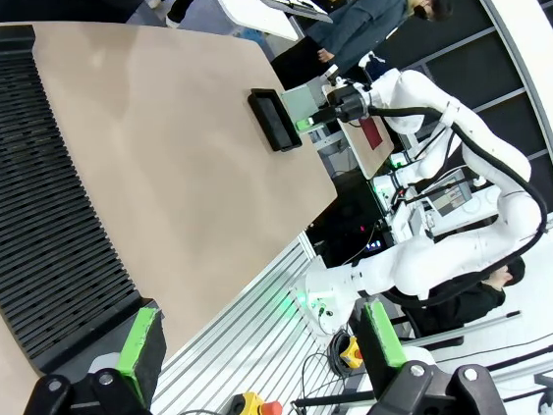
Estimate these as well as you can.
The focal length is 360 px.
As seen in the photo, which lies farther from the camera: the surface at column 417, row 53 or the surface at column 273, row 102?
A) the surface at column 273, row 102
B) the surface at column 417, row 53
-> B)
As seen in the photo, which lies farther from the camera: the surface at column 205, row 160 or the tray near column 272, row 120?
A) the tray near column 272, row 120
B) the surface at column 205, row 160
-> A)
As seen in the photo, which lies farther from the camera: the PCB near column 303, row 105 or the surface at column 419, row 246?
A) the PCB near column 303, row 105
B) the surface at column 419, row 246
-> A)
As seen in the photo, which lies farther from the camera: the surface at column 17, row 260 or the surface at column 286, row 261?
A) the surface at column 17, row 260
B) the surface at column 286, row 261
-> B)
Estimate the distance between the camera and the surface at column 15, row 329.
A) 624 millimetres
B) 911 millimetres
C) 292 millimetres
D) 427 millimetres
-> C)
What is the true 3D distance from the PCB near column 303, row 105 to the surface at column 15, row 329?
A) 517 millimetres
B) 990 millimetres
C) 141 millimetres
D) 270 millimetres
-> B)
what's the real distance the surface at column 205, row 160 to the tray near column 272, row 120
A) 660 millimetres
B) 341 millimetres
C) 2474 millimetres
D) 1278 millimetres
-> B)
